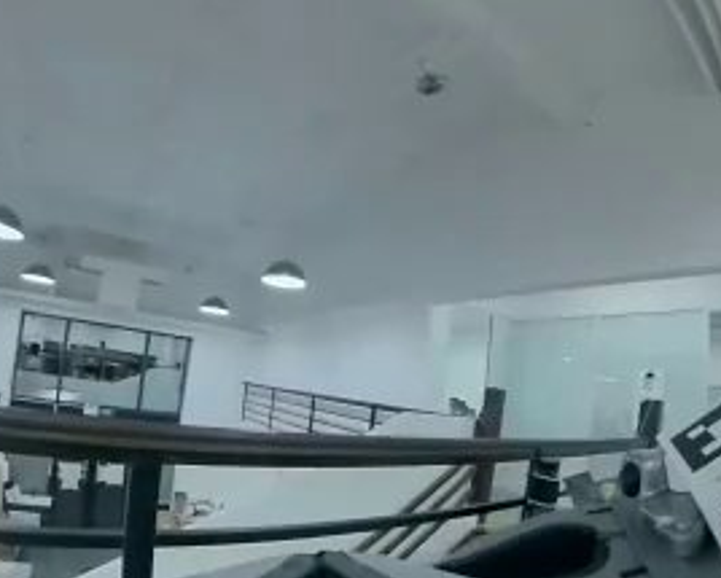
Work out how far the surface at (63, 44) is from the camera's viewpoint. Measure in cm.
~243 centimetres.
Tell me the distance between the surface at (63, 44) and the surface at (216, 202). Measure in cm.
~232 centimetres.
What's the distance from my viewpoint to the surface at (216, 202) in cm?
~447 centimetres.
